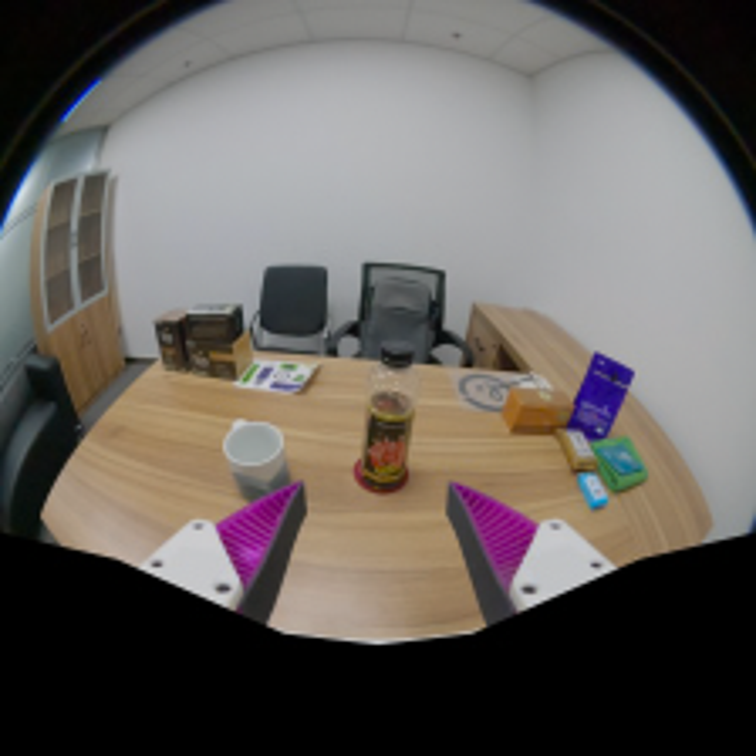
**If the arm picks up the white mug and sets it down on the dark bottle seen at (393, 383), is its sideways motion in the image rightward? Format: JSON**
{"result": "yes"}

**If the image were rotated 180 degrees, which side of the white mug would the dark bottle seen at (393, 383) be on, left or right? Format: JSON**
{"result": "left"}

